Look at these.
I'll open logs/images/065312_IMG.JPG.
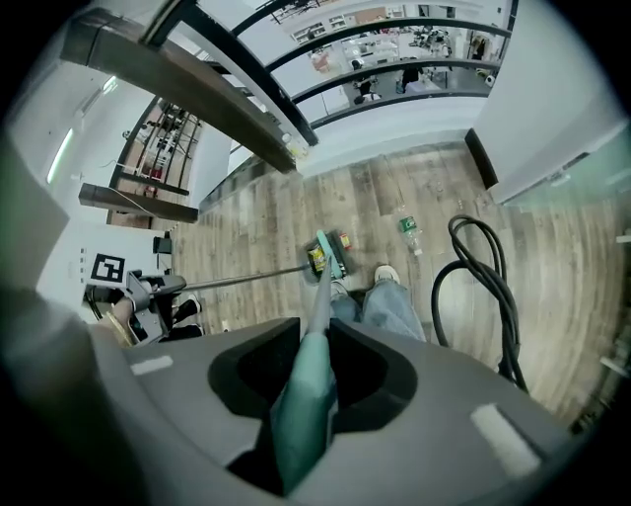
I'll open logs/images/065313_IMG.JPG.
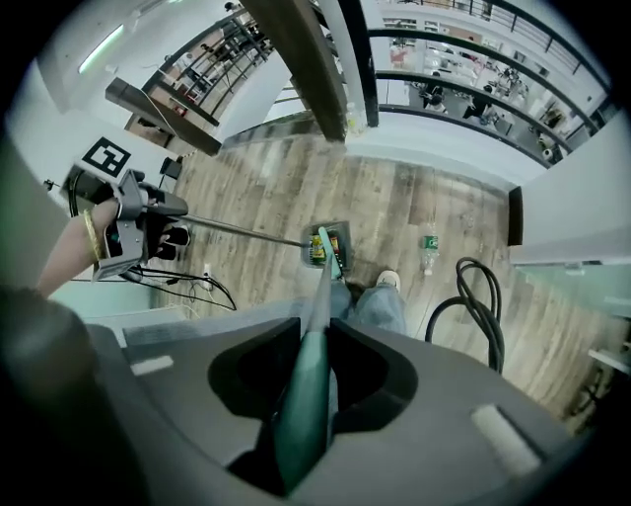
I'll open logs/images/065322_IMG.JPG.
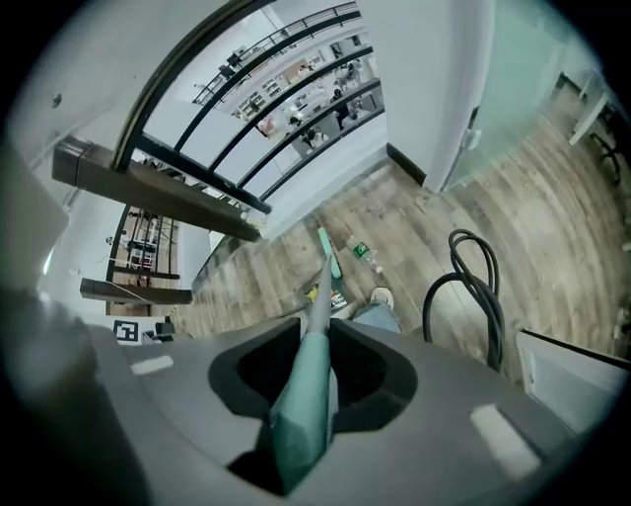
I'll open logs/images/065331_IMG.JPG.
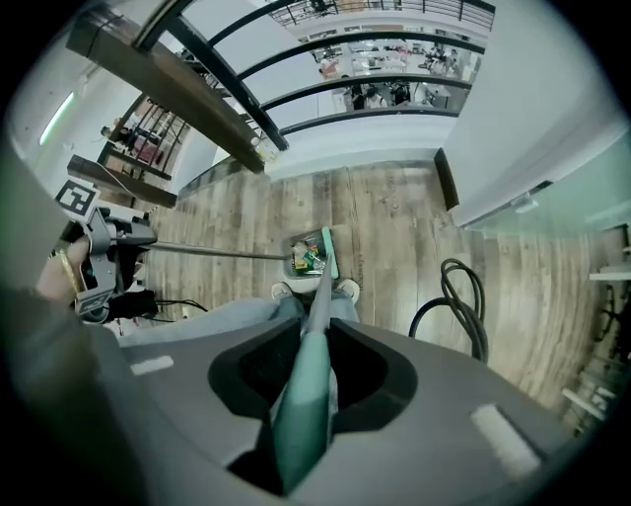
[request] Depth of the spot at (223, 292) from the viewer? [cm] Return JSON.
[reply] {"estimate_cm": 95.9}
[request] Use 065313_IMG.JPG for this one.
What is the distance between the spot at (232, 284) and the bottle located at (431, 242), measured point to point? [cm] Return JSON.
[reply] {"estimate_cm": 128.4}
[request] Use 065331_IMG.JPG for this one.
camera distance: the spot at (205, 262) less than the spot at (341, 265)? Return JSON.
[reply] {"estimate": false}
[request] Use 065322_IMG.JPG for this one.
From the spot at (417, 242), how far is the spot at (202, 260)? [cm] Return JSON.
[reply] {"estimate_cm": 260.3}
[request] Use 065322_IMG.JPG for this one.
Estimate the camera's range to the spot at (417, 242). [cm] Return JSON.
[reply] {"estimate_cm": 67.7}
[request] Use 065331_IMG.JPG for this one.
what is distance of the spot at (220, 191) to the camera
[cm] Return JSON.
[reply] {"estimate_cm": 111.2}
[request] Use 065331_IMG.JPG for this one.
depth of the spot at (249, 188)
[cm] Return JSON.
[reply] {"estimate_cm": 99.9}
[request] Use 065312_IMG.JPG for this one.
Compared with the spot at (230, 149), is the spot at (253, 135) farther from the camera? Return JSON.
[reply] {"estimate": false}
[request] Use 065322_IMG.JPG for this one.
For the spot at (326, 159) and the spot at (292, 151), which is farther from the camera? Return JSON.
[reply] {"estimate": "spot at (326, 159)"}
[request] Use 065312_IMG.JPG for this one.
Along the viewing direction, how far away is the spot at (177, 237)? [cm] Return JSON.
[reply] {"estimate_cm": 186.9}
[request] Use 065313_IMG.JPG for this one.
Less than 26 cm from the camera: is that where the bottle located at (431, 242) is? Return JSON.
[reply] {"estimate": false}
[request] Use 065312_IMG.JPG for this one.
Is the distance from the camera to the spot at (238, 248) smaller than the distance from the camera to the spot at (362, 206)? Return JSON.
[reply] {"estimate": false}
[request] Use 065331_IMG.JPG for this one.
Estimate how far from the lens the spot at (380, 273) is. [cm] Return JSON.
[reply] {"estimate_cm": 68.1}
